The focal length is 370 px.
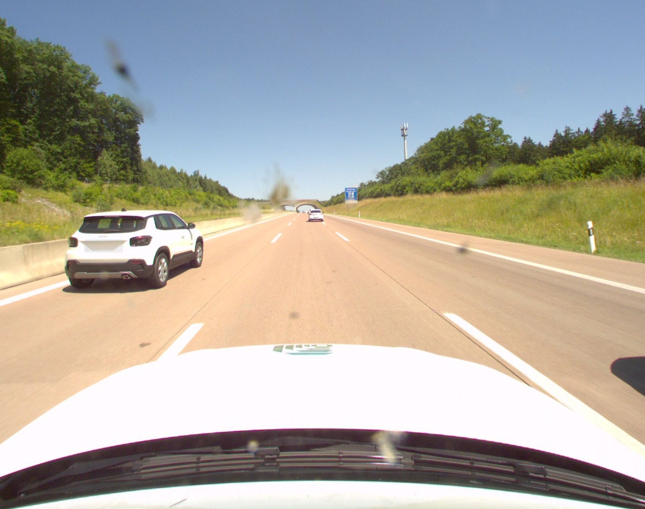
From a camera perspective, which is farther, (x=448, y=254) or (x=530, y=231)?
(x=530, y=231)

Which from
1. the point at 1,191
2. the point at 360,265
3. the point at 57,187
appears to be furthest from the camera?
the point at 57,187

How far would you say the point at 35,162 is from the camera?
50.9m

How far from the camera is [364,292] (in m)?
6.76

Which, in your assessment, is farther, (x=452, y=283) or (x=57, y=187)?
(x=57, y=187)

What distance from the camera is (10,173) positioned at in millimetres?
49552

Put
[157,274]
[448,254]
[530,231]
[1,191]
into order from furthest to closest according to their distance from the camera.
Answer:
[1,191], [530,231], [448,254], [157,274]

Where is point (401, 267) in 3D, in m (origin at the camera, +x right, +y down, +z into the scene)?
(1.96, 0.28, 9.55)

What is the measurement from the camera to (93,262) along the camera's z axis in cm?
480

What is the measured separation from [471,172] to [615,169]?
78.8ft

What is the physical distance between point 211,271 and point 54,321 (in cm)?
414

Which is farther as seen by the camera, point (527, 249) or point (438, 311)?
point (527, 249)

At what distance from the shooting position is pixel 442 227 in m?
26.1

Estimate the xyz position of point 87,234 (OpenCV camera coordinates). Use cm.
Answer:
(-325, -27, 488)

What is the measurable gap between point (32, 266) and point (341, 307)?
164 inches

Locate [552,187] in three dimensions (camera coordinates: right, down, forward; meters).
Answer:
(15.07, -4.44, 25.03)

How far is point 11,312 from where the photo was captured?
5.41m

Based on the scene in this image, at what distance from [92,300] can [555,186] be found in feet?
92.0

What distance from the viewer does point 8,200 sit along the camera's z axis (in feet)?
133

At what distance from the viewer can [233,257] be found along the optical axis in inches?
458

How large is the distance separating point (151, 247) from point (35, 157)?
62116 mm

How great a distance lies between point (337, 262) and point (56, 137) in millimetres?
81588

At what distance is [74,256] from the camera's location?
15.2 ft
